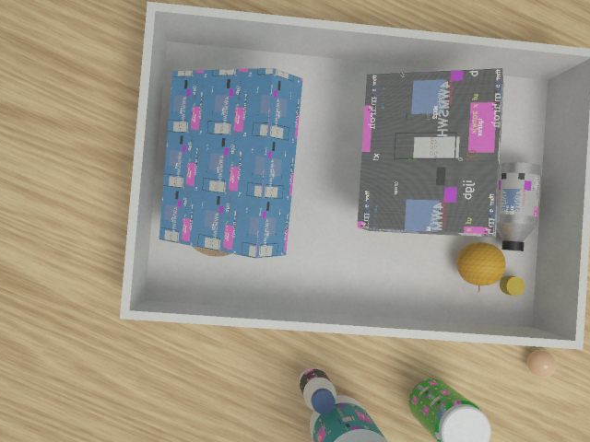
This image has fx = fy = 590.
the bottle at <317, 390> z distance from camera	76.8 cm.
measured depth of the box at <230, 160>	69.9 cm.
camera range to the point at <402, 273>	88.4 cm.
the bottle at <317, 390> ↔ the point at <146, 75> distance	45.9 cm.
camera depth of the jar at <447, 413>	74.6 cm.
the point at <532, 9> camera distance	91.7 cm.
the point at <146, 75> camera distance	74.3 cm.
camera range to the ball at <541, 363>	86.4 cm.
